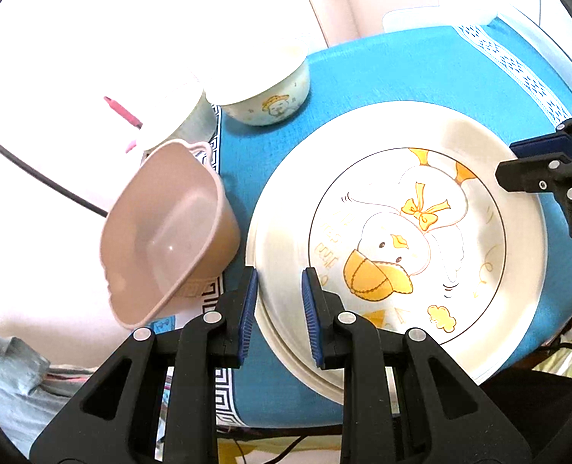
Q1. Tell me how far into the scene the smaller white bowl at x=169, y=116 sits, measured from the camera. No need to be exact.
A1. By my estimate, the smaller white bowl at x=169, y=116 is 258 mm from the camera.

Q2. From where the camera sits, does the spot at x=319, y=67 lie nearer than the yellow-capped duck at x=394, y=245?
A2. No

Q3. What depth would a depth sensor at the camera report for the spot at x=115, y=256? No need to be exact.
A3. The spot at x=115, y=256 has a depth from the camera of 177 mm.

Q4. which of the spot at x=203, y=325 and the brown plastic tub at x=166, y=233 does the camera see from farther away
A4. For the spot at x=203, y=325 versus the brown plastic tub at x=166, y=233, the deeper object is the brown plastic tub at x=166, y=233.

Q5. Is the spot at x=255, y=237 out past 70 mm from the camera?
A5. Yes

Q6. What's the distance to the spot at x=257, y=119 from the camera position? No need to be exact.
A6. Relative to the camera, the spot at x=257, y=119 sits at a depth of 202 mm.

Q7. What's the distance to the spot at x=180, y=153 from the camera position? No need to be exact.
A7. Looking through the camera, the spot at x=180, y=153 is about 188 mm away.

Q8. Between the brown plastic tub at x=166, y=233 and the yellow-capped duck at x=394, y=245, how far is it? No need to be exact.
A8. The vector from the yellow-capped duck at x=394, y=245 to the brown plastic tub at x=166, y=233 has a length of 203 mm.

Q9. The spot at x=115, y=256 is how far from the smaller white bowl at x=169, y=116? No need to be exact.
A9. The estimated distance from the spot at x=115, y=256 to the smaller white bowl at x=169, y=116 is 196 mm.

